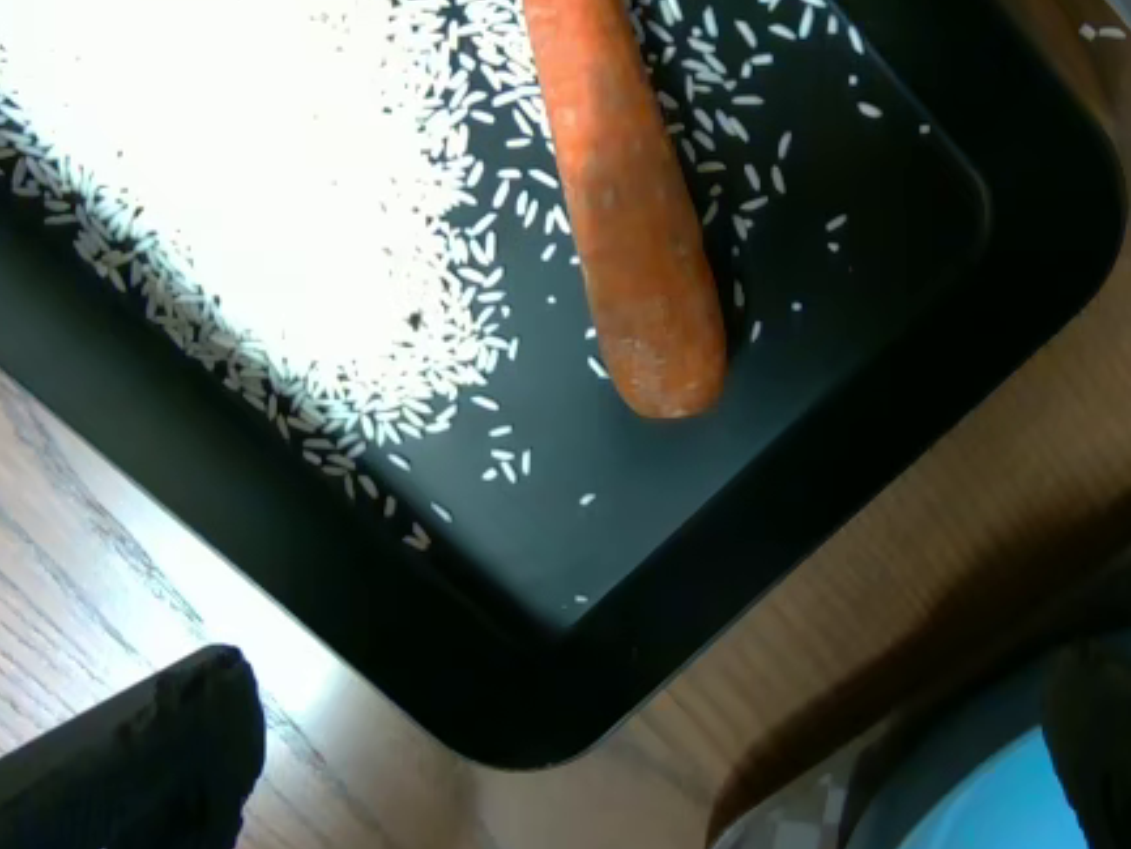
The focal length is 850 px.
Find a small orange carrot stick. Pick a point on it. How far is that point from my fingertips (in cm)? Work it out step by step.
Where the fingertips would meet: pixel (637, 689), depth ≈ 9.5 cm
Small orange carrot stick: pixel (617, 178), depth ≈ 17.8 cm
Forward = object depth − fingertip depth = 17.8 − 9.5 = 8.3 cm
Right of the fingertips ≈ -0.5 cm
Down from the fingertips ≈ -7.8 cm
Total distance = √(forward² + right² + down²) = √(8.3² + (-0.5)² + (-7.8)²) = 11.4 cm
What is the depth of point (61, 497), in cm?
21.1
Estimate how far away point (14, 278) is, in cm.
18.2
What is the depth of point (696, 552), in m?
0.21
